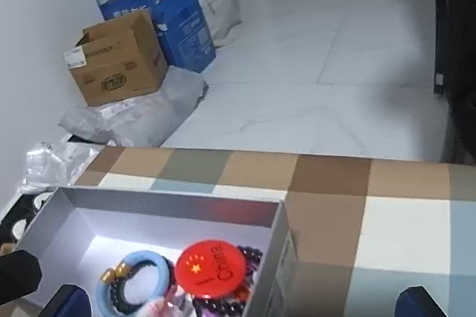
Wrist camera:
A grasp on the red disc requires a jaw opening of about 4.2 centimetres.
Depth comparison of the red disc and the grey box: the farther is the grey box.
